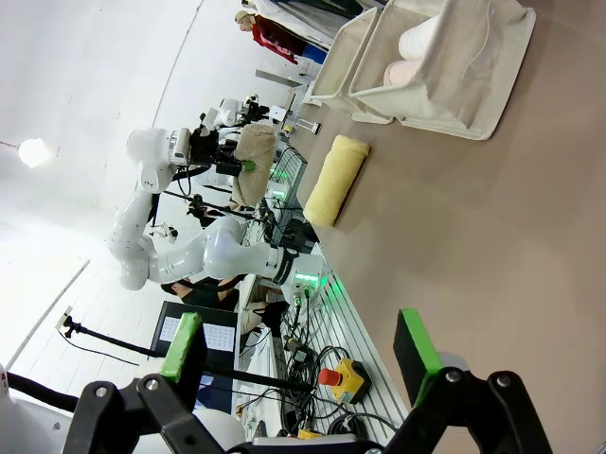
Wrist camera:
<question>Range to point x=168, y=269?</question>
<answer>Approx. 39.6 in</answer>
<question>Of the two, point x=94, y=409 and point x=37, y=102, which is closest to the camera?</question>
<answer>Point x=94, y=409</answer>
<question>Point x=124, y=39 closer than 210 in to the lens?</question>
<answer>Yes</answer>
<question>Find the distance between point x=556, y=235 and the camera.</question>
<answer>Approx. 10.2 in</answer>
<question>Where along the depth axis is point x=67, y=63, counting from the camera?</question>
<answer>Approx. 139.1 in</answer>
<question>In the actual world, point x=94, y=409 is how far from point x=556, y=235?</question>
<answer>Approx. 13.8 in</answer>
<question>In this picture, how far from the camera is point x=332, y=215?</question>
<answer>Approx. 30.6 in</answer>
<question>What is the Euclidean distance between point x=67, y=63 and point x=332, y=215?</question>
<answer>Approx. 192.7 in</answer>
